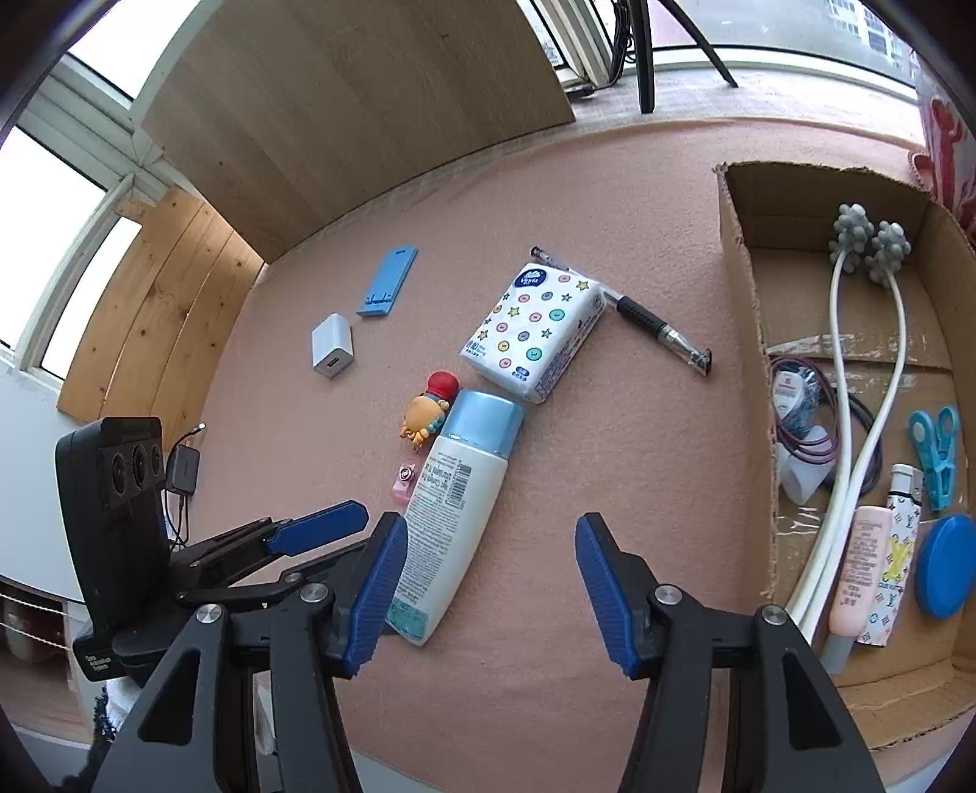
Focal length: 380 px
Operator: the pale blue cap how wide
Measure in metres.
Robot: Maybe 0.038m.
Operator: the wooden board near (377, 116) vs the pale blue cap, which is further away
Robot: I'd go with the wooden board.
Operator: Now determine: the white charger near (333, 337) or the cardboard box near (781, 304), which is farther from the camera?
Robot: I'd go with the white charger.
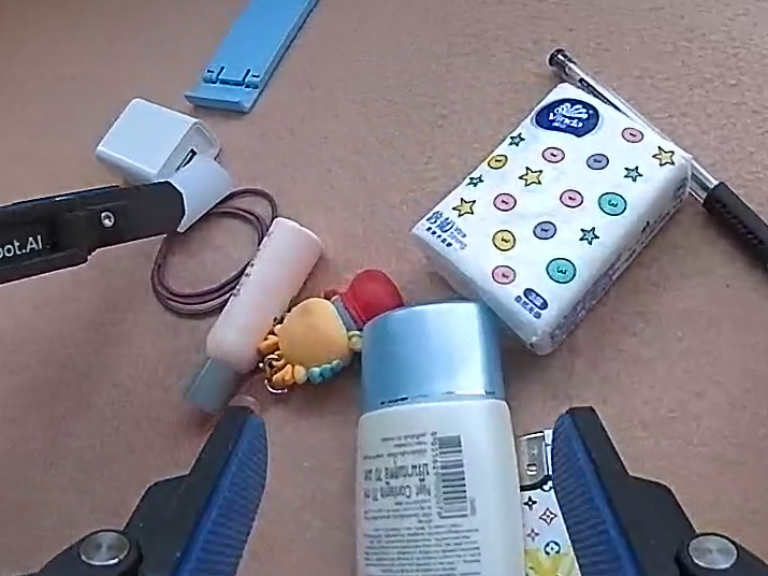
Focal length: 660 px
Operator: the blue cap near (417, 350) how wide
Measure in metres.
Robot: Maybe 0.027m.
